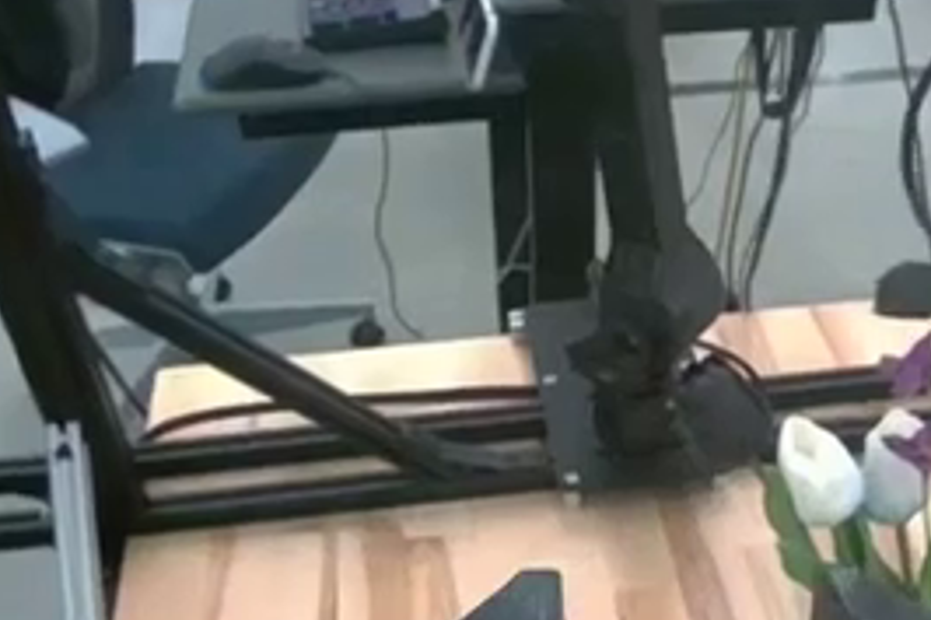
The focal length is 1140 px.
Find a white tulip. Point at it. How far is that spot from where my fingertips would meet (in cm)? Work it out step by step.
Where the fingertips would meet: pixel (692, 609), depth ≈ 10.9 cm
White tulip: pixel (824, 474), depth ≈ 44.5 cm
Ahead = object depth - fingertip depth = 44.5 - 10.9 = 33.6 cm
Right of the fingertips ≈ 8.4 cm
Down from the fingertips ≈ 0.5 cm
Total distance = √(ahead² + right² + down²) = √(33.6² + 8.4² + 0.5²) = 34.6 cm
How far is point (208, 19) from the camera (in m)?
1.247
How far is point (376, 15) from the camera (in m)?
1.199
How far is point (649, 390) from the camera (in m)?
0.785
